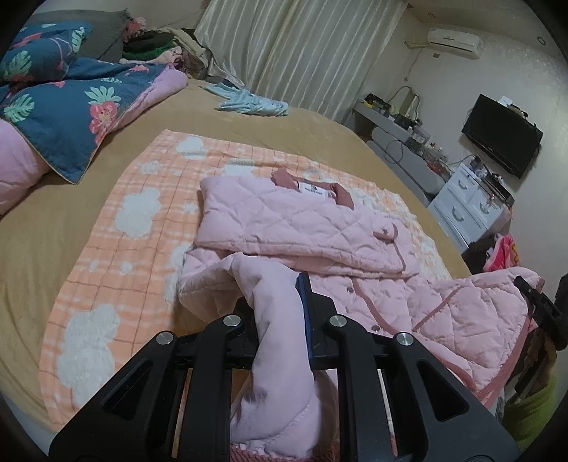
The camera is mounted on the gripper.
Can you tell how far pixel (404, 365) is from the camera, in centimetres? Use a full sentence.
Relative to the camera, pixel (404, 365) sits at a depth of 5.0 centimetres.
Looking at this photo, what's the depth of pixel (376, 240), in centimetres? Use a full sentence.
In camera coordinates, pixel (376, 240) has a depth of 45.7 centimetres.
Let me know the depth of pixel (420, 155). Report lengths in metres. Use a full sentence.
From the lens, pixel (420, 155) is about 1.884 metres away.
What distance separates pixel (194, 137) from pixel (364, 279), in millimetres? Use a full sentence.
Taking depth into account, pixel (194, 137) and pixel (364, 279) are 632 millimetres apart.
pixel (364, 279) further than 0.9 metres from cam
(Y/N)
N
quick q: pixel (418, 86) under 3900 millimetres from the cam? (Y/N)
Y
